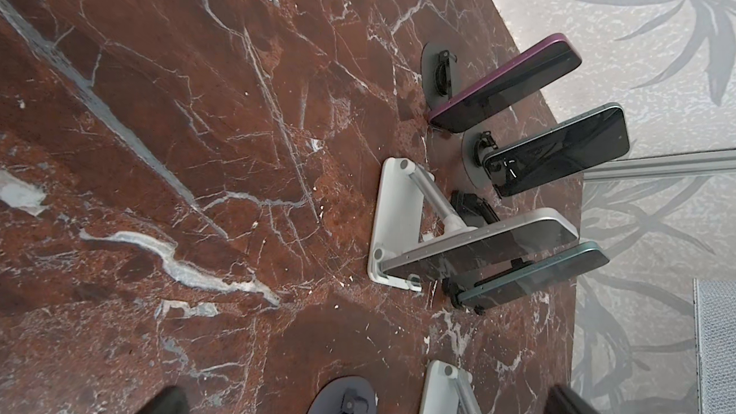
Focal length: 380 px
Input: If the robot was trying to centre the dark phone near [585, 142], did its aim overshoot to the right?
1. yes
2. no
Output: 2.
Input: Suppose the lens faces north horizontally: is the dark phone near [585, 142] more to the west or east of the image centre?
1. east
2. west
Output: 1.
Input: With scissors working down from the picture's top, which of the purple-edged phone near [551, 59] or the dark phone near [585, 142] do they reach first?
1. the dark phone
2. the purple-edged phone
Output: 2.
